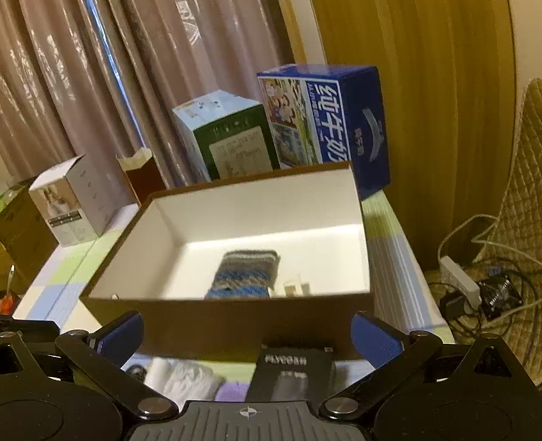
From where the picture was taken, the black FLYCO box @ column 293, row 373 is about 29 centimetres away.
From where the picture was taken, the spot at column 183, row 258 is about 55 centimetres away.
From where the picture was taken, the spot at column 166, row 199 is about 53 centimetres away.
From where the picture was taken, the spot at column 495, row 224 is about 71 centimetres away.
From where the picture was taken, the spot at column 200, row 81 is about 134 centimetres away.
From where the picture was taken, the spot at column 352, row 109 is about 47 centimetres away.
